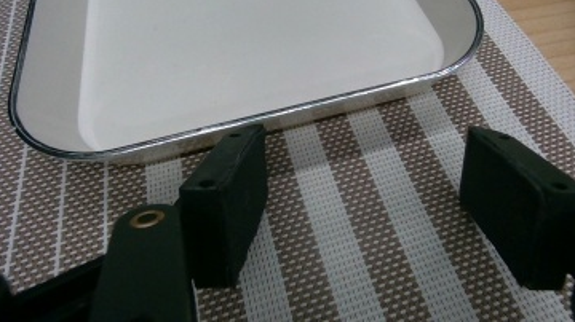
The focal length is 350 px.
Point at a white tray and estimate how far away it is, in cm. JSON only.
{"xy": [256, 35], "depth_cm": 14.0}
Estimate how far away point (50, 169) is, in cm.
11.0
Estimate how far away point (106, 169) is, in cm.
11.0
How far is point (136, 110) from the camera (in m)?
0.12
